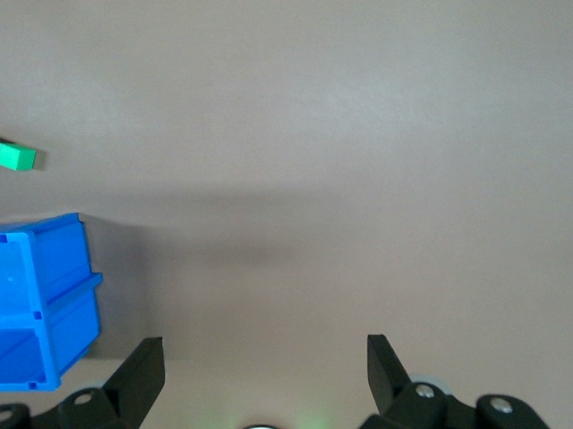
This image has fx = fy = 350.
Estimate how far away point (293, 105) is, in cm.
55.9
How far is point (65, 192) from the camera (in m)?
0.615
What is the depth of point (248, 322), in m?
0.646
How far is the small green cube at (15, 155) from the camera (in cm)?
58.8
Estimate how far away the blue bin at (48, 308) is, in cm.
53.4
